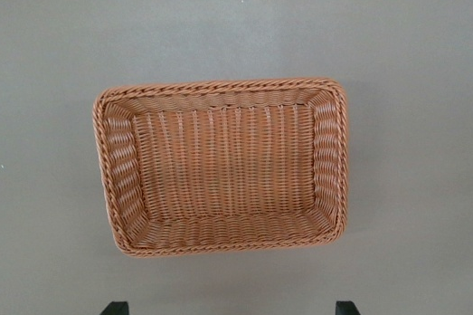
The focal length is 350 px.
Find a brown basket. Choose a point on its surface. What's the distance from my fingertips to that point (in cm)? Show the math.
Where the fingertips would meet: pixel (233, 309), depth ≈ 16.4 cm
Brown basket: pixel (214, 166), depth ≈ 54.6 cm
Forward = object depth - fingertip depth = 54.6 - 16.4 = 38.2 cm
Right of the fingertips ≈ -5.2 cm
Down from the fingertips ≈ -7.9 cm
Total distance = √(forward² + right² + down²) = √(38.2² + (-5.2)² + (-7.9)²) = 39.4 cm
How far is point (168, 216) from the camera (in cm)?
56.1
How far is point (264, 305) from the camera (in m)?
0.613
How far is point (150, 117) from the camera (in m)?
0.519
